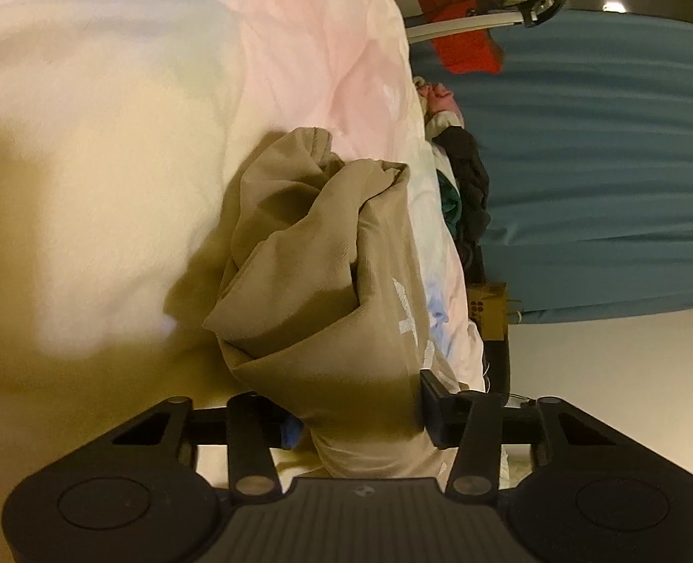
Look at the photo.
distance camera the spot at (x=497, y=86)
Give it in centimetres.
around 132 cm
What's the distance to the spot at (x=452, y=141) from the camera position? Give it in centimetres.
around 121 cm
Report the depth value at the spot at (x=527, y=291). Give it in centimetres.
around 181 cm
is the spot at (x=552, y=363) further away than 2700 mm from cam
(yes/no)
no
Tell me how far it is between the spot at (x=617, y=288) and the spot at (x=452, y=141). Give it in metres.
around 1.28 m
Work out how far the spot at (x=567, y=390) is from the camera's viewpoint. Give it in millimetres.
around 1624 mm
